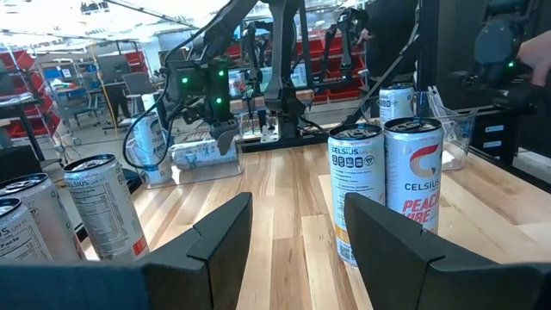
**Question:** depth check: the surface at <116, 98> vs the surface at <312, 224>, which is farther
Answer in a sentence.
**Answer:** The surface at <116, 98> is the farther one.

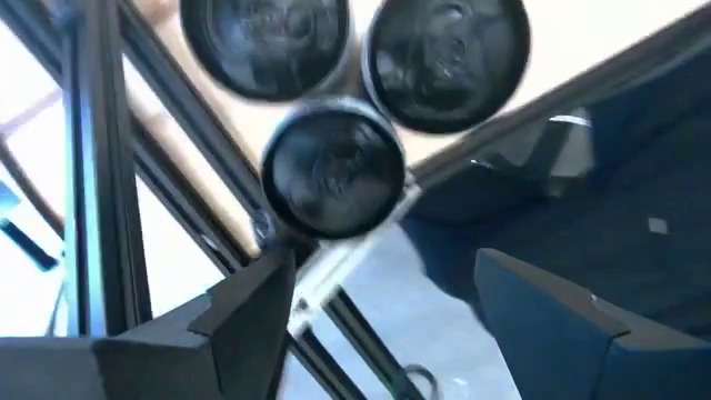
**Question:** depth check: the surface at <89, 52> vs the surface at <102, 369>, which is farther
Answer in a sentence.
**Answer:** The surface at <89, 52> is the farther one.

